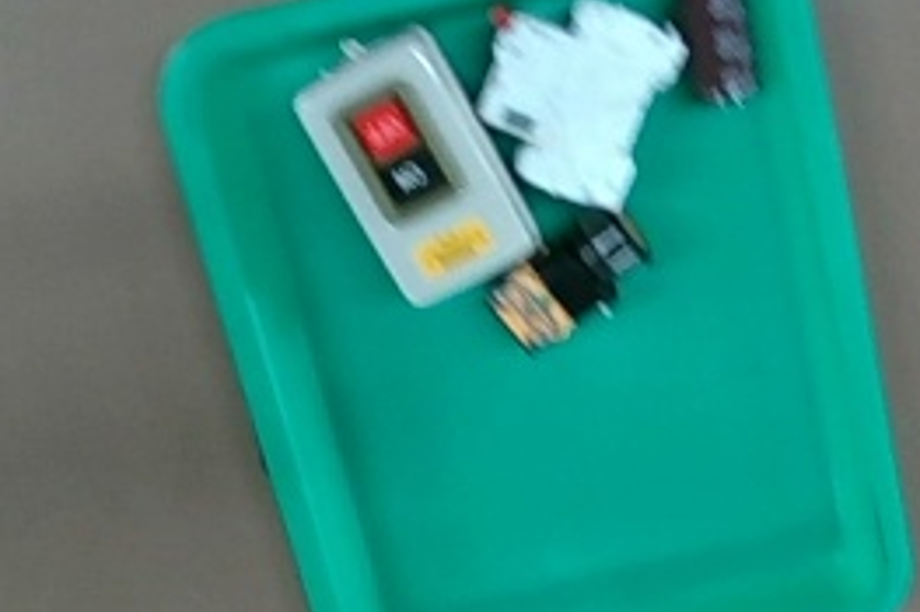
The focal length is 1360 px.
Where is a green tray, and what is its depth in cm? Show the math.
Position in the image: (620, 522)
Edge pixels: (248, 395), (861, 255)
Size in pixels = sqrt((861 - 248)^2 + (395 - 255)^2) = 629 px
True size: about 26.7 cm
Depth = focal length * true size / size in pixels = 1360 * 26.7 / 629 = 57.7 cm
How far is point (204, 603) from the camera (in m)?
0.626
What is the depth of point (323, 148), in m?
0.520
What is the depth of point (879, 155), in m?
0.588
